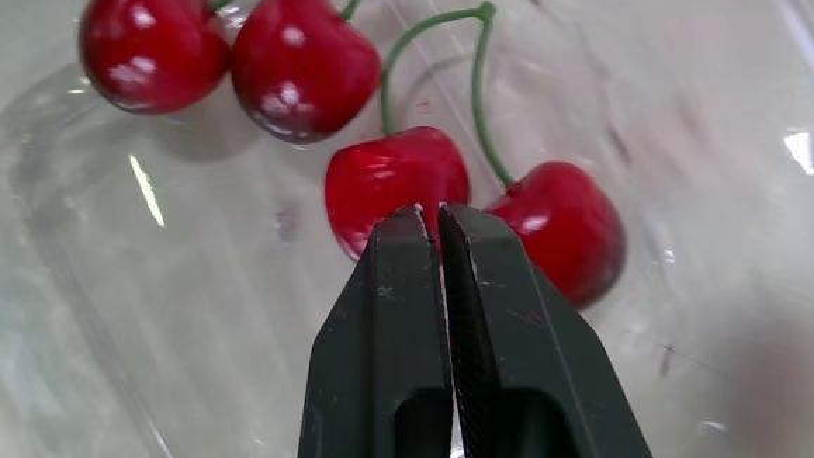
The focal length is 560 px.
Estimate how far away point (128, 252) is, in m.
0.131
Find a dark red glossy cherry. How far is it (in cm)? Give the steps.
Position in the image: (152, 42)
Edge pixels: (85, 71), (210, 9)
Size in the image = √((210 - 85)² + (71 - 9)²) = 140 px
Physical size ≈ 2.9 cm
Depth = focal length · physical size / size in the image = 560 · 2.9 / 140 = 11.6 cm
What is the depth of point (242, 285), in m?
0.131
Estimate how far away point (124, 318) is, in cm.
13.1
